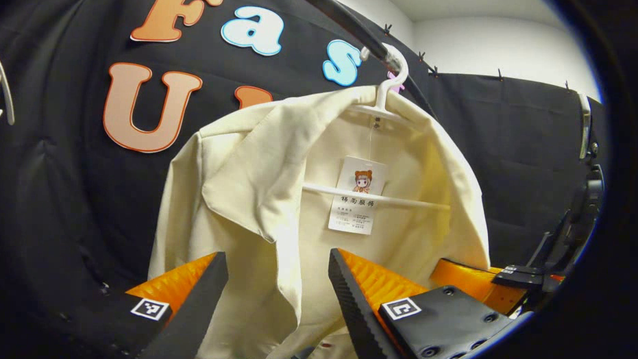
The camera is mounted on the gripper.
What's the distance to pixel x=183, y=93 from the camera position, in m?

Around 0.514 m.

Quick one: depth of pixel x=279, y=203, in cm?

Around 17.8 cm.

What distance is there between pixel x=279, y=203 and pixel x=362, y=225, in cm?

Around 9.8 cm.

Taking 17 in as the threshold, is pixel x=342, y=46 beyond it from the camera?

Yes.

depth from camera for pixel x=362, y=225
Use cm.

Around 22.6 cm.

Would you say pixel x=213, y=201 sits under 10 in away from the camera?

Yes.

